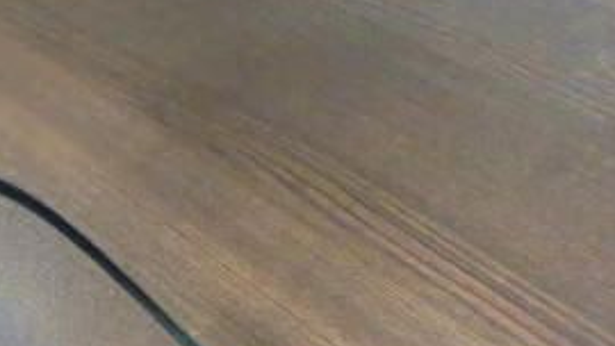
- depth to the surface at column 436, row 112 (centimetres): 54
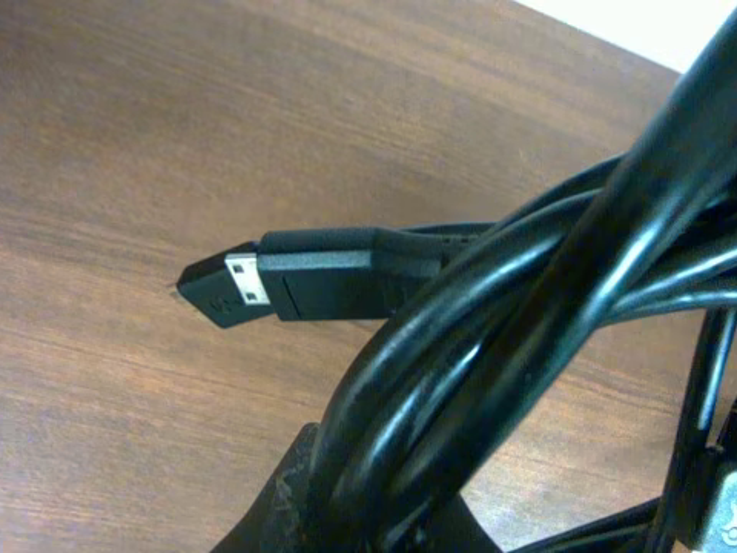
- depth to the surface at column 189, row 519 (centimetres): 35
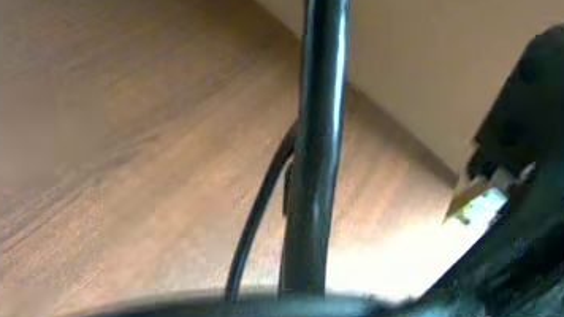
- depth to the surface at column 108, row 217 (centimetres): 54
